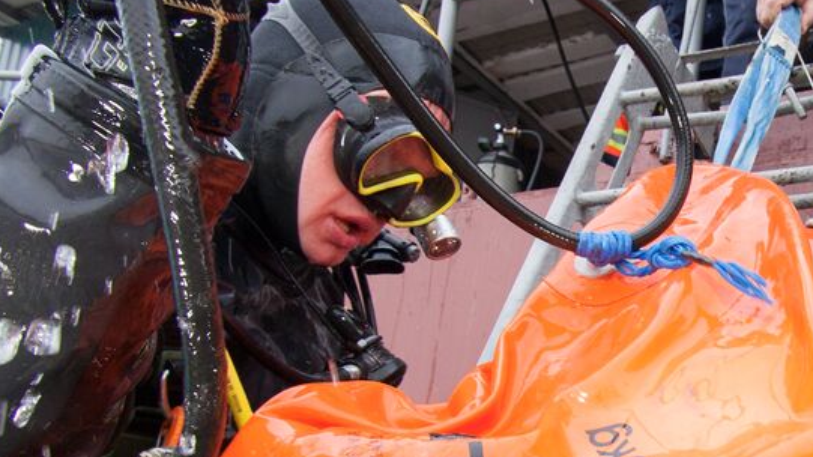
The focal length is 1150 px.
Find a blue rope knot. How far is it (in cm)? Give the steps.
Pixel: (664, 259)
Edges: (577, 239), (765, 281)
Size in the image = √((765 - 577)² + (281 - 239)²) = 193 px
Physical size ≈ 18.7 cm
Distance from the camera = focal length · physical size / size in the image = 1150 · 18.7 / 193 = 111.4 cm
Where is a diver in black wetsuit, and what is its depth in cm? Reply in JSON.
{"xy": [62, 166], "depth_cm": 97.9}
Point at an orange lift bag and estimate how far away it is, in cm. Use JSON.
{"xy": [654, 436], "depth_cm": 92.8}
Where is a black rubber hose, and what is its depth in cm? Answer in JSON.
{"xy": [164, 143], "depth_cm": 87.4}
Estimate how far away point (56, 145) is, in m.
0.984
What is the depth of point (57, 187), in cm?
97.1
